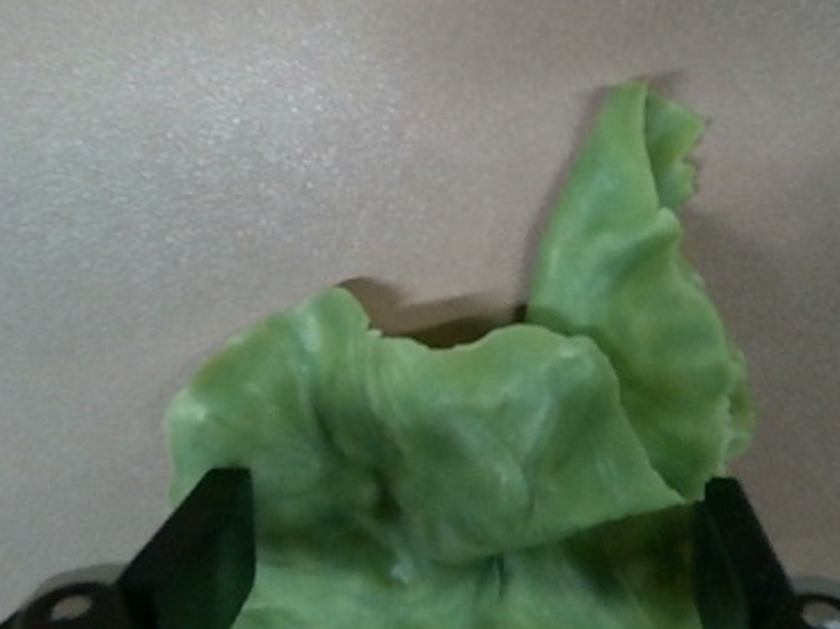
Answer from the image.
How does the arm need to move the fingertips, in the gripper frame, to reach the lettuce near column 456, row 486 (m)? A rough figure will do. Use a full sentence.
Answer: I can touch the lettuce near column 456, row 486 with my fingertips by moving 0.00 m to the left, 0.02 m up and 0.02 m back.
